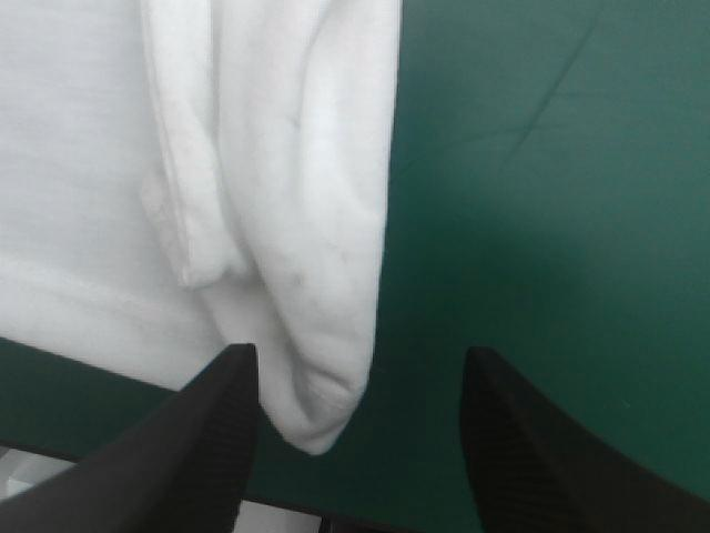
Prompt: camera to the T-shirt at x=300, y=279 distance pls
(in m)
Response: Approximately 0.115 meters.

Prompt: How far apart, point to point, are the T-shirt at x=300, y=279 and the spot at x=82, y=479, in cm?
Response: It comes to 5.6 centimeters.

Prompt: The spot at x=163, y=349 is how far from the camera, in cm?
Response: The camera is 14.9 centimeters from the spot at x=163, y=349.

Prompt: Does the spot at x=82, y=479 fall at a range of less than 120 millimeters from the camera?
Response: Yes.

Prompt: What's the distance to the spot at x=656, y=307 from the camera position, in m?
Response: That's 0.139 meters.

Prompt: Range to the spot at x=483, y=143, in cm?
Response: About 13.2 centimeters.

